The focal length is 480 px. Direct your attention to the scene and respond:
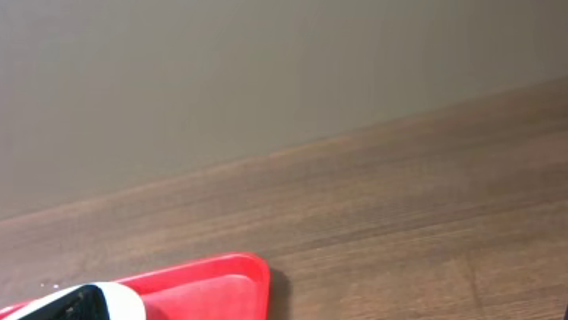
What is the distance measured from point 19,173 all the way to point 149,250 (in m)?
0.30

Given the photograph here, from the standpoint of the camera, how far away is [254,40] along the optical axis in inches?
23.11

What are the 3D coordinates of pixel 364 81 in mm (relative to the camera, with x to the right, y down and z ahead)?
(104, -101, 599)

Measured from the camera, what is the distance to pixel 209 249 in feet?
1.60

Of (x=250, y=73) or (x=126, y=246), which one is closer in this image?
(x=126, y=246)

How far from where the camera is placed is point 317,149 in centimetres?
60.9

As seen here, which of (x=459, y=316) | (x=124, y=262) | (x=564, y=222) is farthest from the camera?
(x=124, y=262)

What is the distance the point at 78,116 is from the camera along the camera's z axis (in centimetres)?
65.5

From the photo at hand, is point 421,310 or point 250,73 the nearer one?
point 421,310

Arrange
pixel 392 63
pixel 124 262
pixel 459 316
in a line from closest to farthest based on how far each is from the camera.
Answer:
pixel 459 316 < pixel 124 262 < pixel 392 63

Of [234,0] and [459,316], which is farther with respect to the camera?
[234,0]

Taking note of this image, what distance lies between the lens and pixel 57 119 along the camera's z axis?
66.0 cm

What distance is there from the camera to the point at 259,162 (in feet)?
2.07

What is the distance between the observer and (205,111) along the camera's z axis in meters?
0.64

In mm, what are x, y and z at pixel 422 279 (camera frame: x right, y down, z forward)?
(105, 90, 353)

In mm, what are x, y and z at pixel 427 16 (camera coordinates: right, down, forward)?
(175, -175, 555)

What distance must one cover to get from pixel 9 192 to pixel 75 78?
0.699 feet

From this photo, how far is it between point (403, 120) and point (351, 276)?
284mm

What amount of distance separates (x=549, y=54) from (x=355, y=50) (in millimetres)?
248

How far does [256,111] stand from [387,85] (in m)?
0.17

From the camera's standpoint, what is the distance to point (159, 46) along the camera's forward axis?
60.2cm

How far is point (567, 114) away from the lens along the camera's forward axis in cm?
48.8

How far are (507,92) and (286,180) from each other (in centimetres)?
30.5
